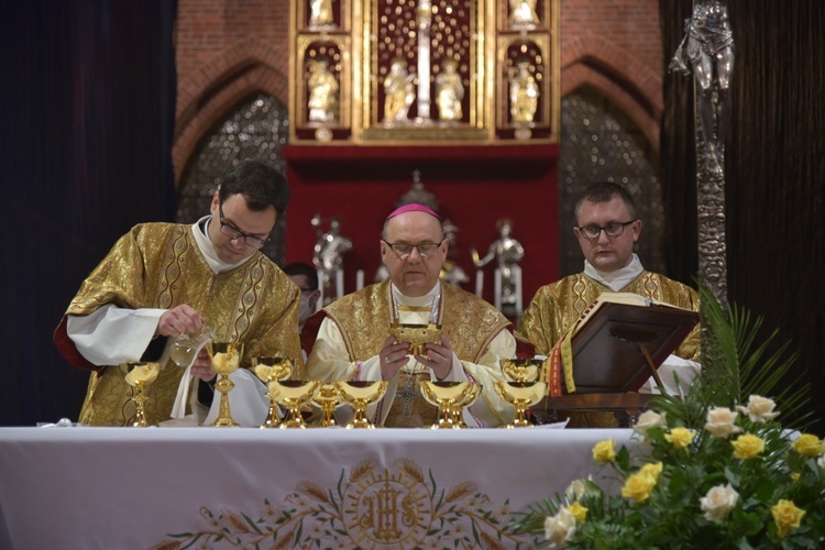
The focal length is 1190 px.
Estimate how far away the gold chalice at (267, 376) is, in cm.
337.3
